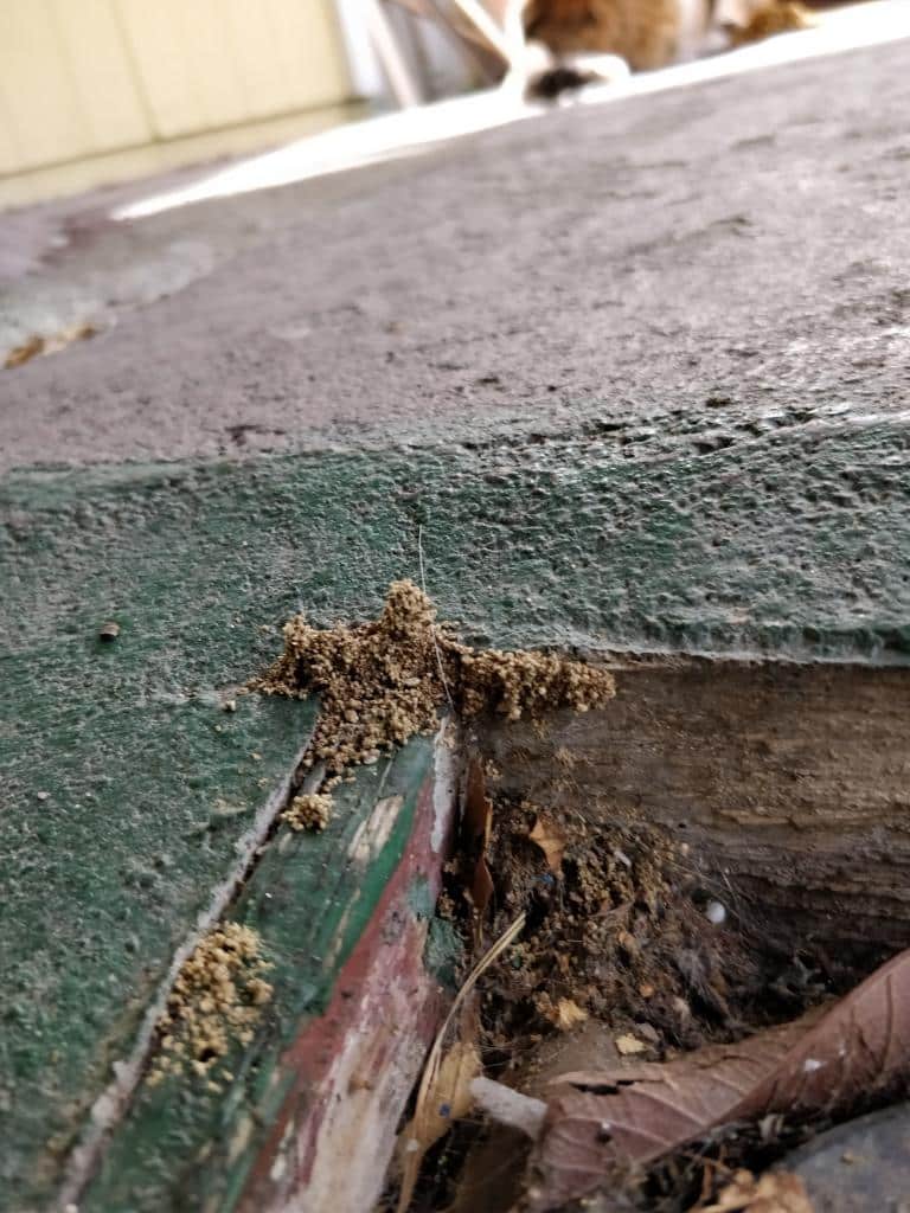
- Range to the dry brown leaf @ (449, 1093)?
- ~10 inches
- Range to the debris in gap @ (411, 679)?
- ~11 inches
- Range to the surface at (158, 902)?
- ~10 inches
